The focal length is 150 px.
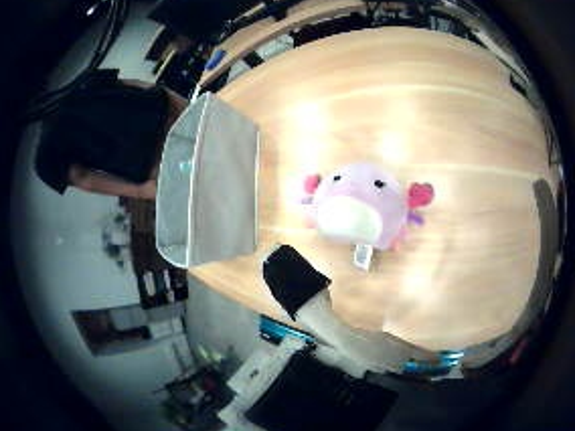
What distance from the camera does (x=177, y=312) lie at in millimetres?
2075

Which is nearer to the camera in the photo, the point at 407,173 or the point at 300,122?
the point at 407,173

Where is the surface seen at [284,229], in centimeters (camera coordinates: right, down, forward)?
(-0.6, 2.9, 30.4)

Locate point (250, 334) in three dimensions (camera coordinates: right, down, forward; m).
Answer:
(-0.391, 1.295, 1.357)

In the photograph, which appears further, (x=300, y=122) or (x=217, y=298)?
(x=217, y=298)

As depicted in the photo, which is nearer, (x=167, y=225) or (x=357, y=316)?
(x=357, y=316)

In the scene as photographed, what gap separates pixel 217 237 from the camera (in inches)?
9.85

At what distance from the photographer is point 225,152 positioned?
260 millimetres

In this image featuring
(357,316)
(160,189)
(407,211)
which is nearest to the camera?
(407,211)

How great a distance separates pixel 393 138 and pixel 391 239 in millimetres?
171

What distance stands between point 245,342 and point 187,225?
175.3cm

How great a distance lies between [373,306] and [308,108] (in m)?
0.401

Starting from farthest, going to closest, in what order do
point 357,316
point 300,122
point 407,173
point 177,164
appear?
point 177,164 → point 300,122 → point 357,316 → point 407,173

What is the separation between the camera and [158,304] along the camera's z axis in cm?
169.5

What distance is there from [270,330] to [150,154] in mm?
744

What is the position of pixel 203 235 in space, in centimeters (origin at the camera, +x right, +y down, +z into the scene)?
(-13.5, 3.4, 22.5)

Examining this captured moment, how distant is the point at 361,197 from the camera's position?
0.488ft

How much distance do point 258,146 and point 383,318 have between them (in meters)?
0.439

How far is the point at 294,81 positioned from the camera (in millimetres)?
299

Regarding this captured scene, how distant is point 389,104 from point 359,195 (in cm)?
21.3

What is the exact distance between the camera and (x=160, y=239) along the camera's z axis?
327 millimetres

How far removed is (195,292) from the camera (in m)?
1.966

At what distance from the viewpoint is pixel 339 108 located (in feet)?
0.811
